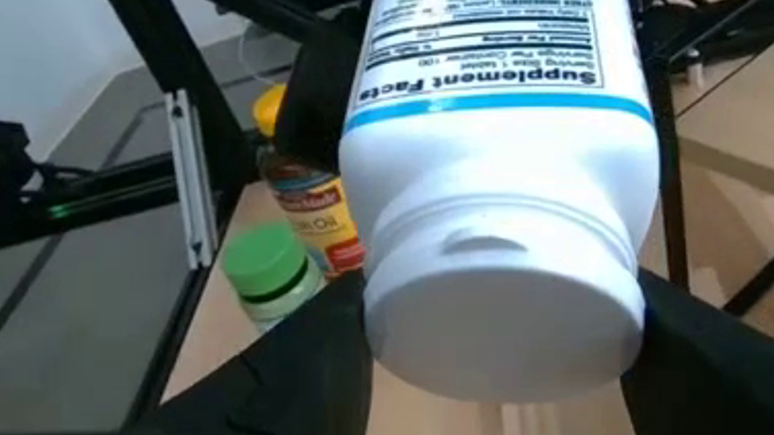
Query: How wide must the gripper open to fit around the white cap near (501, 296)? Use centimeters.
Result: 3.5 centimeters
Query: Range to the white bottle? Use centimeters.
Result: 8.7 centimeters
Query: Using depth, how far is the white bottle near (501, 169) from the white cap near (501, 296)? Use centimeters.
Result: 1.7 centimeters
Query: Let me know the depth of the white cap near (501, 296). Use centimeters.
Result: 8.2 centimeters
